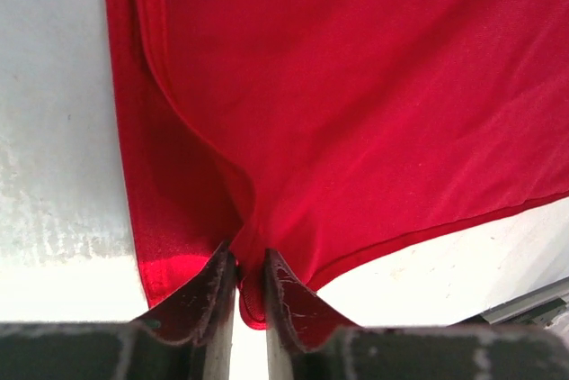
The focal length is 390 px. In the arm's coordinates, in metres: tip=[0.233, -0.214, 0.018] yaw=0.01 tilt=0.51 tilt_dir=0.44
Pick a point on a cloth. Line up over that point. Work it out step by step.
Cloth: pixel (353, 122)
Spot straight below the gripper: (241, 244)
Offset right in the picture ≈ 0.048 m
Offset up in the picture ≈ 0.041 m
Picture right, in the arm's axes = (cos(yaw), sin(yaw)) = (cos(0.01), sin(0.01)) = (1.000, 0.010)
Picture up, in the arm's axes = (-sin(yaw), cos(yaw)) = (-0.010, 1.000)
Move = offset right * picture right + offset up * picture up = 0.048 * (1.000, 0.010) + 0.041 * (-0.010, 1.000) = (0.048, 0.041) m
Target = tip + move = (0.233, -0.214) + (0.048, 0.041) = (0.281, -0.173) m
Distance to move = sqrt(0.048^2 + 0.041^2) = 0.063 m
Lined up to begin with (within 0.02 m)? 0.063 >= 0.02, so no
